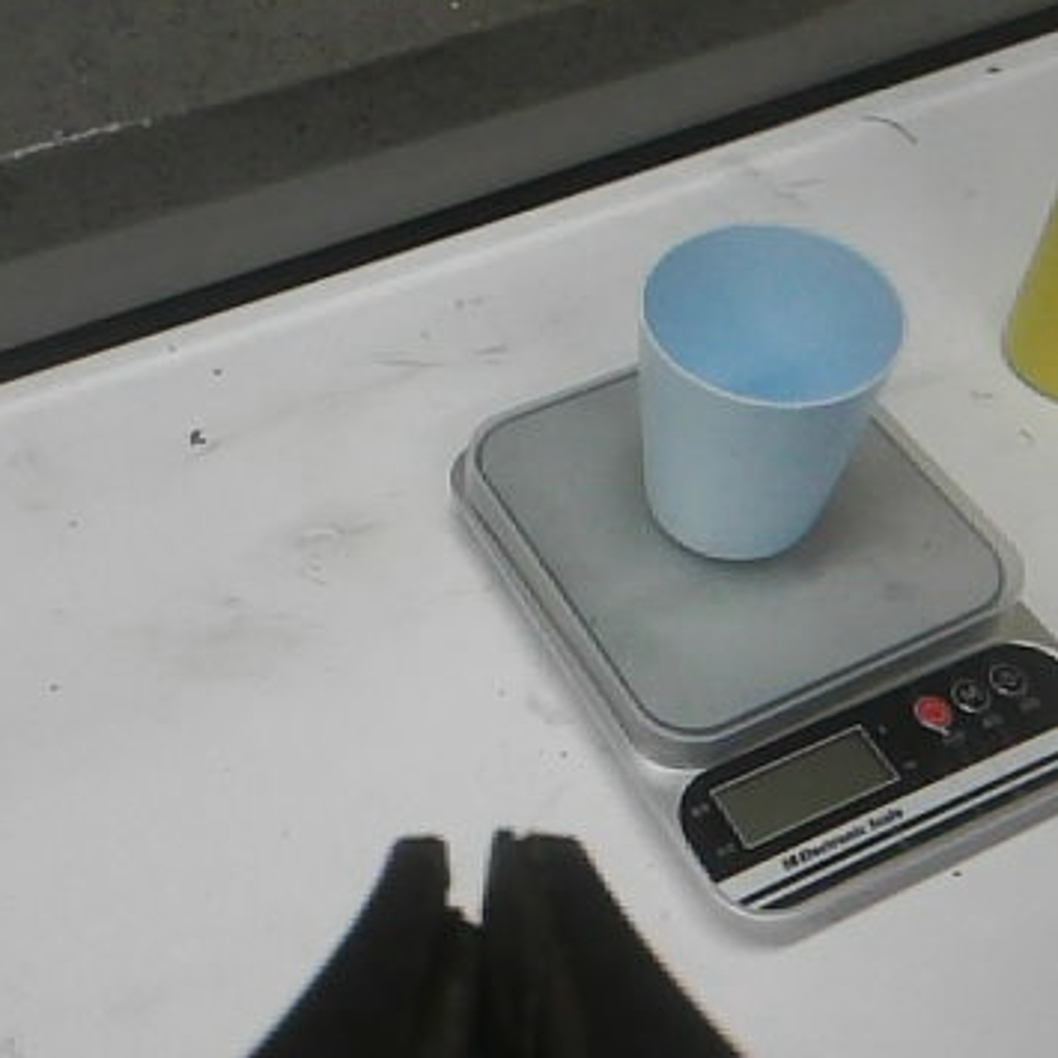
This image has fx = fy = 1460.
Query: Is a rightward sweep from the image centre the one that risks meeting the cup @ [767, 326]?
[1] yes
[2] no
Result: [1]
Query: With pixel x increasing to the right, is the image centre's x minus the scale @ [838, 713]'s x-coordinate negative or positive?
[1] positive
[2] negative
Result: [2]
Query: After flipping this image so top swaps with bottom, is the cup @ [767, 326] on the right or left?
[1] right
[2] left
Result: [1]
